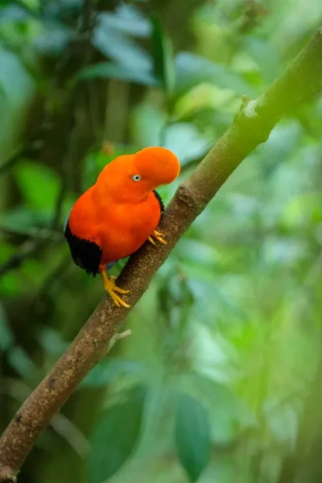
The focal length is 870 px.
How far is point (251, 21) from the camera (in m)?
1.44
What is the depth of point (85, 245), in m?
1.20
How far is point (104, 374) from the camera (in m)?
1.63
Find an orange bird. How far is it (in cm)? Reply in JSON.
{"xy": [119, 213], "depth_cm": 116.0}
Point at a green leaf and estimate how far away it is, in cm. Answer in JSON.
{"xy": [116, 435], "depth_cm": 150.4}
